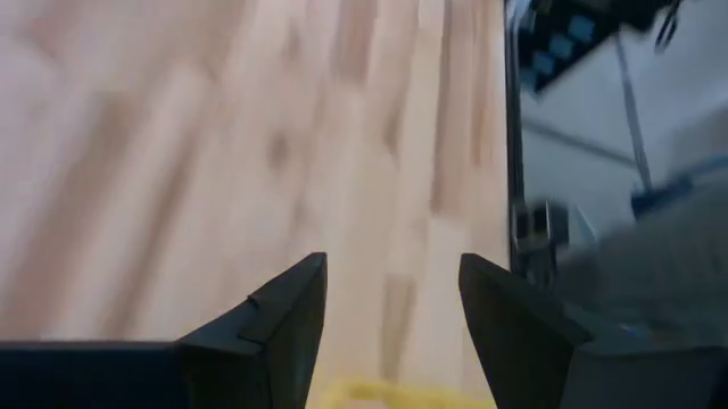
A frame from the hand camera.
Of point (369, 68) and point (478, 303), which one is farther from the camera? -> point (369, 68)
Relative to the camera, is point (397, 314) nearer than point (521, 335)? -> no
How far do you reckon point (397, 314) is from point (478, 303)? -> 0.237 meters
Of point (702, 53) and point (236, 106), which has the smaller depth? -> point (236, 106)
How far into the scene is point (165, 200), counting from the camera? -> 0.288 meters
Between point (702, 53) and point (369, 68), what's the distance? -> 3.336 meters
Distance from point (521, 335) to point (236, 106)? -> 0.323 meters
